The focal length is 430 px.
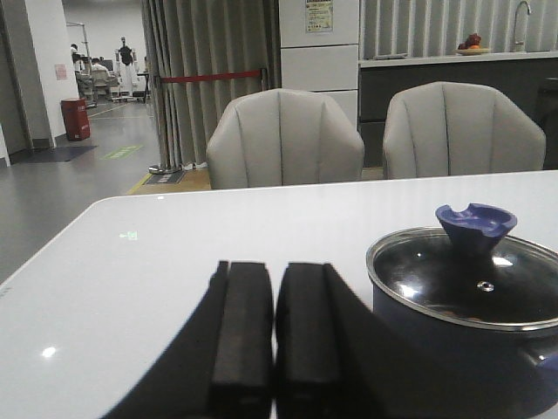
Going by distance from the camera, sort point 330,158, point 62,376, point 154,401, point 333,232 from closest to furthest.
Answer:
point 154,401
point 62,376
point 333,232
point 330,158

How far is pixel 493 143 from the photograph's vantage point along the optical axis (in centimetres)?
128.5

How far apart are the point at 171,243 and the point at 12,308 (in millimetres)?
217

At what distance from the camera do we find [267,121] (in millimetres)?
1321

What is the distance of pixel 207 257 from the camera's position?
1.976 feet

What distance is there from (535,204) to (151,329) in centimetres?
65.4

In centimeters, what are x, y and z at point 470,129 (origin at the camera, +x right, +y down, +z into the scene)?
(57.7, -18.3, 130.4)

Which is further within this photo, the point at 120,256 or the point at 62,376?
the point at 120,256

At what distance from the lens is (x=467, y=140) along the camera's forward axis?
1308 millimetres

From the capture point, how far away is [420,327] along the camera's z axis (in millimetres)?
321

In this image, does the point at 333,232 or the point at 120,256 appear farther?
the point at 333,232

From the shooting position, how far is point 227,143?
48.75 inches

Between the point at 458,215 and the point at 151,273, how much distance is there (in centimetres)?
38.7

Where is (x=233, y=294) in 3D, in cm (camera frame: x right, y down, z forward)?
(-1.1, 2.4, 9.7)

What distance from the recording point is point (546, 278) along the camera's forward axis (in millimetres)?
345

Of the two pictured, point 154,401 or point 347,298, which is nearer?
point 154,401

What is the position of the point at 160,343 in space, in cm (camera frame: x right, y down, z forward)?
(-11.8, 15.1, 42.6)

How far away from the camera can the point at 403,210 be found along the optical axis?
74.2 cm

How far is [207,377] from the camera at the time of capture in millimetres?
72

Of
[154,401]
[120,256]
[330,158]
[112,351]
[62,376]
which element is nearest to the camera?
[154,401]

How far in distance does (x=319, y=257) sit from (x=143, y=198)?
42.2cm

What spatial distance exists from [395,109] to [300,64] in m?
1.726

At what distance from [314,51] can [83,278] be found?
8.479 ft
